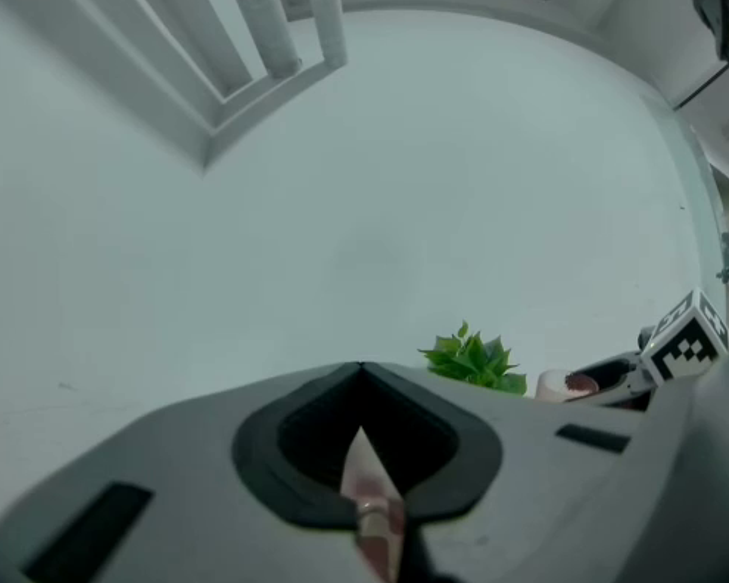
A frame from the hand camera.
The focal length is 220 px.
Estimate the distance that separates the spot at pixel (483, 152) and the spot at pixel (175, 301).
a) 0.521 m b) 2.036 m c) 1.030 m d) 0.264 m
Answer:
c
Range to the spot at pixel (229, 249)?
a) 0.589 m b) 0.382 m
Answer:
a
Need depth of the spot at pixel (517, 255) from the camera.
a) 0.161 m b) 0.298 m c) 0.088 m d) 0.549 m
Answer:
d
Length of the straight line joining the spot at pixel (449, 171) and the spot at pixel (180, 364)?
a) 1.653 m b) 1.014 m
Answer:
b
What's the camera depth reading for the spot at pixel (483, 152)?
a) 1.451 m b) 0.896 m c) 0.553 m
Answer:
c
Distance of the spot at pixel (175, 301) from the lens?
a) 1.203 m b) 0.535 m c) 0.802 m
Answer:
b
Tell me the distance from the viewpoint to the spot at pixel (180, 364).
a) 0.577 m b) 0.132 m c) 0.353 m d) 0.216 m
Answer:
a
